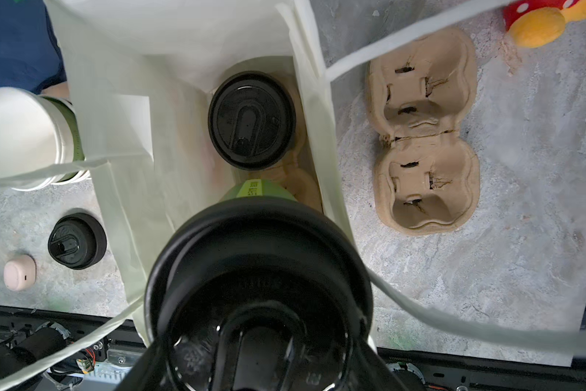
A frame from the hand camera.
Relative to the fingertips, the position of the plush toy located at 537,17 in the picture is higher.
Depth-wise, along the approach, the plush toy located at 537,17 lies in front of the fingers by 24.6 cm.
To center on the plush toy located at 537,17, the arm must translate right.
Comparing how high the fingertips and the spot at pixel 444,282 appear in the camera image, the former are lower.
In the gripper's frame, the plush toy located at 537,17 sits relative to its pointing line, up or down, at 13.2 cm up.
